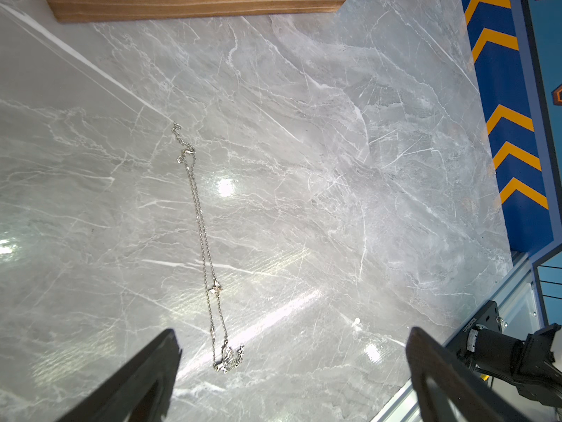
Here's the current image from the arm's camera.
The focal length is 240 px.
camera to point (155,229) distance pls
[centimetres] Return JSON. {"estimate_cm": 20.9}
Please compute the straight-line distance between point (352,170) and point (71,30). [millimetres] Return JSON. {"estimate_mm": 295}
